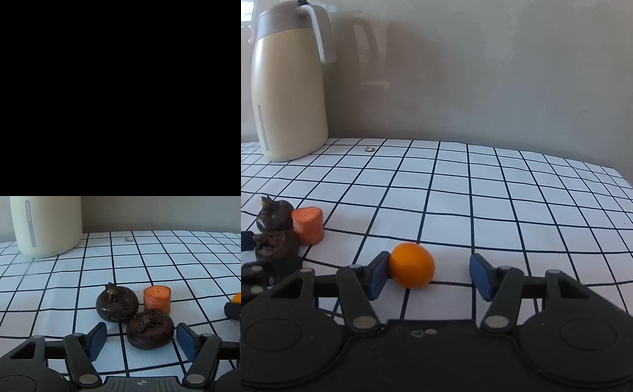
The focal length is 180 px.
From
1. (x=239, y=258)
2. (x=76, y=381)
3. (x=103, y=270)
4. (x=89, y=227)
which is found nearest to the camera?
(x=76, y=381)

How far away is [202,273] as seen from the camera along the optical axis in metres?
0.26

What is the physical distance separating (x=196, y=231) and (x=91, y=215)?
26.8 centimetres

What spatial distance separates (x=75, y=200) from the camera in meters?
0.28

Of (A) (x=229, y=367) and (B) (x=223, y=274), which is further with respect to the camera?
(B) (x=223, y=274)

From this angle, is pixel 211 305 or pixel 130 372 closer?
pixel 130 372

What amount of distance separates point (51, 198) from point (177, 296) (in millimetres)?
237

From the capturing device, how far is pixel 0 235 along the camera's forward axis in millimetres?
384

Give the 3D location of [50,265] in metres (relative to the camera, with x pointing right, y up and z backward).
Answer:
(-0.115, 0.044, -0.282)

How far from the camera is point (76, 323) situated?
18.9 centimetres

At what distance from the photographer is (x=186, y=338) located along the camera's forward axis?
11.2 cm

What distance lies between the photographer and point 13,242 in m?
0.37

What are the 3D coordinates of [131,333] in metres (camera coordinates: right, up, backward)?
(0.009, -0.035, -0.156)

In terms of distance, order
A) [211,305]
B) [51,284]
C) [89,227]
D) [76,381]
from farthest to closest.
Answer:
[89,227]
[51,284]
[211,305]
[76,381]

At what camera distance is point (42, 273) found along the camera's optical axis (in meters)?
0.26

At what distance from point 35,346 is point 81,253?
0.25 meters

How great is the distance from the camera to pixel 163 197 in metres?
0.37

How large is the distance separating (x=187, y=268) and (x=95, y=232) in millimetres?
240

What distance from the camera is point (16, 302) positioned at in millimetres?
213

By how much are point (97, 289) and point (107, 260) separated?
2.91 inches

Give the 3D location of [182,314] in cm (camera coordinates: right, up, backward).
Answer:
(6.8, -2.4, -19.4)

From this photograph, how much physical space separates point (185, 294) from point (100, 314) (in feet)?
0.36

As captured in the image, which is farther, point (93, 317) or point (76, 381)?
point (93, 317)
